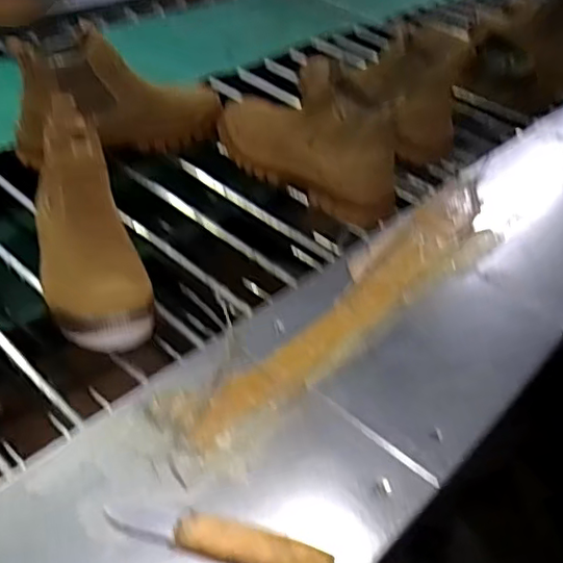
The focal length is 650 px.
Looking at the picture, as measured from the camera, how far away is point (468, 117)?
3.637 ft

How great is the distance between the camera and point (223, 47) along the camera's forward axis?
1.209 meters

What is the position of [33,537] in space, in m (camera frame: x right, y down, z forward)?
(-0.171, 0.177, 0.450)

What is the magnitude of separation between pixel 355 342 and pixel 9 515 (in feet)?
1.073

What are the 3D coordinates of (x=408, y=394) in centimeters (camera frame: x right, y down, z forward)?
(11.3, 10.1, 57.9)

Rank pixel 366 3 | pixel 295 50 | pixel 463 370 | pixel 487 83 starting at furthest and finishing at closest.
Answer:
pixel 366 3, pixel 295 50, pixel 487 83, pixel 463 370

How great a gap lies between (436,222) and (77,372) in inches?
23.87

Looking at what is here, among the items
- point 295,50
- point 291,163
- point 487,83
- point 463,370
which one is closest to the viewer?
point 463,370

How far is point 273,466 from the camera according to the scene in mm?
516

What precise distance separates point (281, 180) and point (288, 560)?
1.746 feet

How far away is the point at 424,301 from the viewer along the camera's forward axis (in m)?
0.676

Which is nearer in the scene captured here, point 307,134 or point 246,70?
point 307,134

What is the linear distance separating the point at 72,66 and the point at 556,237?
24.88 inches

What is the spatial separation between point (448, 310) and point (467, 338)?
0.041 meters

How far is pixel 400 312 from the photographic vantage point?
2.164ft

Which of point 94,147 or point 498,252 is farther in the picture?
point 498,252

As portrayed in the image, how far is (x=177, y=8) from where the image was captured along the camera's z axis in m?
1.381

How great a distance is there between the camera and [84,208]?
2.158 ft

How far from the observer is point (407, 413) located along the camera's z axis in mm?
562

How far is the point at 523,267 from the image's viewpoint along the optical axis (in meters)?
0.734

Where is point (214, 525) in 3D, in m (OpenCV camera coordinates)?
(-0.046, 0.168, 0.450)

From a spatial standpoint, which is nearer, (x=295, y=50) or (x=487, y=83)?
(x=487, y=83)

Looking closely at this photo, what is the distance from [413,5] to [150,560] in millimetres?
1439
